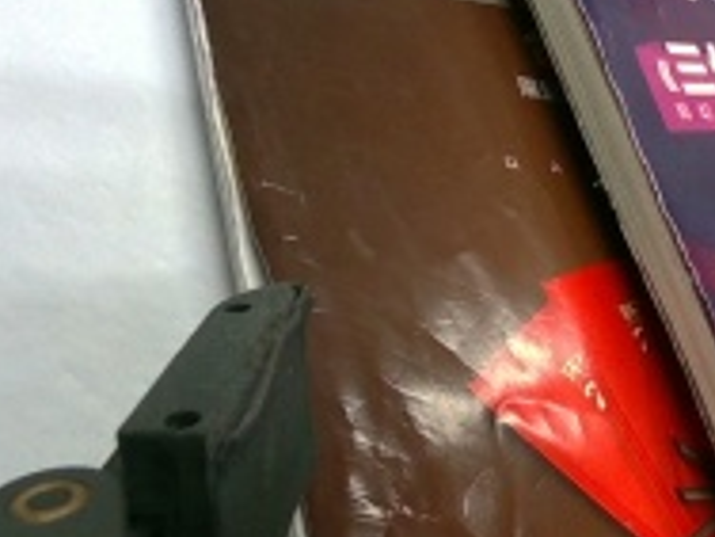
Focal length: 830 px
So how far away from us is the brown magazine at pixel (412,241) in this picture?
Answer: Maybe 164 millimetres.
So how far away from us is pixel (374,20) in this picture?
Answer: Maybe 190 millimetres.
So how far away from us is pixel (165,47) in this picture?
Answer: Maybe 168 millimetres.
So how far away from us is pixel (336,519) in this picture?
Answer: Maybe 131 millimetres.
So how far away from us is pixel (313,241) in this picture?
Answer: Maybe 155 millimetres.
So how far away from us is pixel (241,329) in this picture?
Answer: Maybe 87 millimetres.
